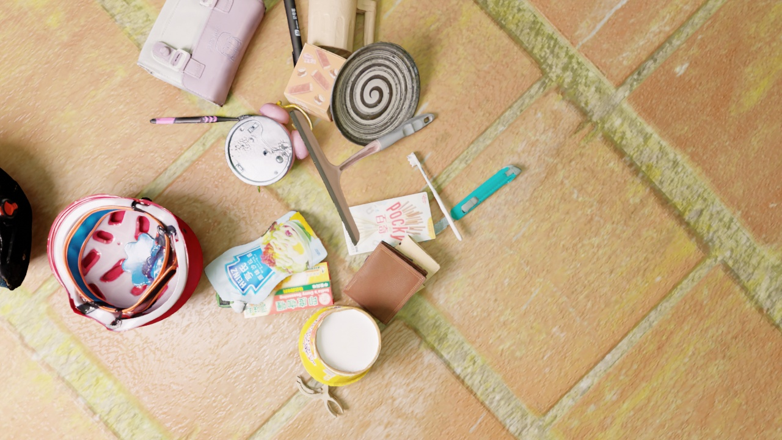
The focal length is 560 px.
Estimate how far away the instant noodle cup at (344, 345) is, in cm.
92.7
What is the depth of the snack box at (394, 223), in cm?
99.0
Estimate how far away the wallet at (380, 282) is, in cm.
96.3
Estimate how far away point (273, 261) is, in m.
0.936
